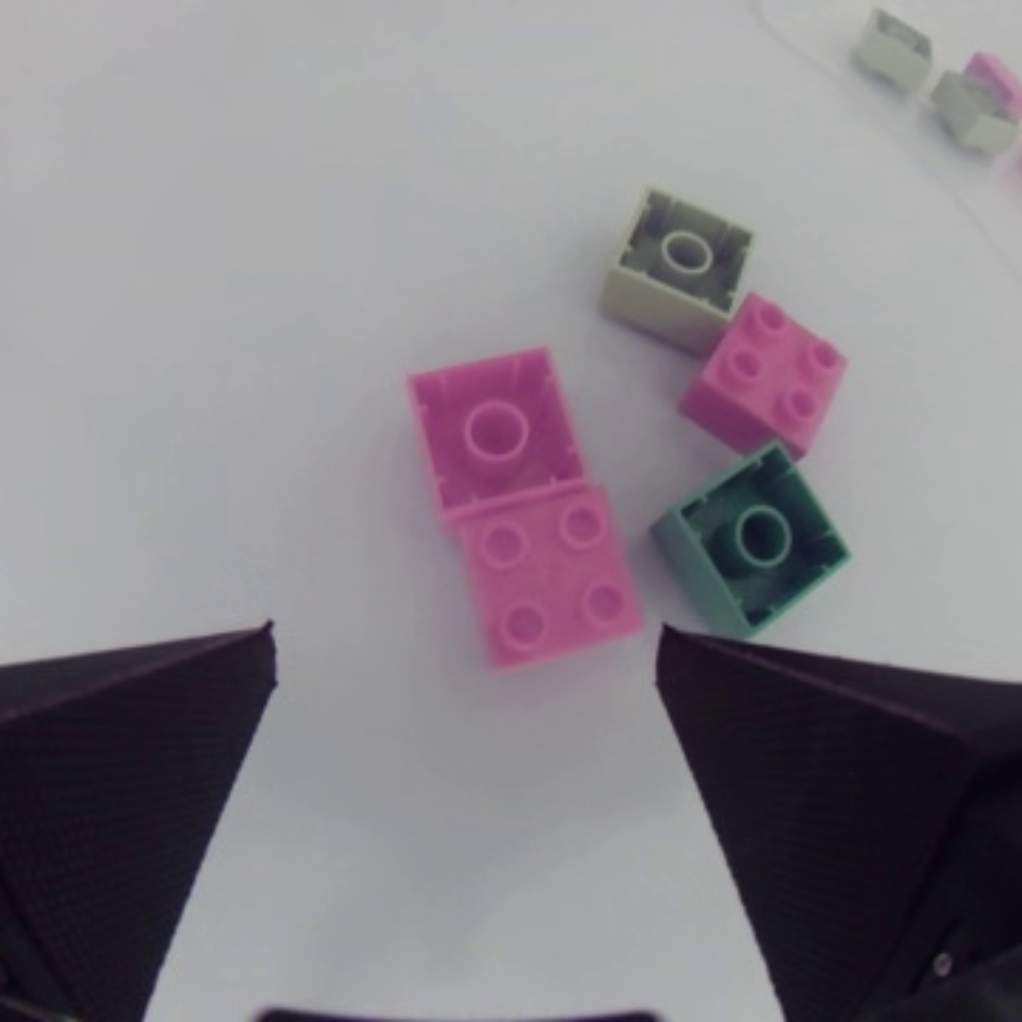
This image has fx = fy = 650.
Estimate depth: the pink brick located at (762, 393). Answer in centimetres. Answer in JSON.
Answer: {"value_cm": 13.9}
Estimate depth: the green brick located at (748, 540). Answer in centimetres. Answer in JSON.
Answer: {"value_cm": 13.5}
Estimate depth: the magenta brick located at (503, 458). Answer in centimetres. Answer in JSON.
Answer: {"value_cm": 12.9}
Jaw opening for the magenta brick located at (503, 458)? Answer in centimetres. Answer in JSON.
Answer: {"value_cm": 3.1}
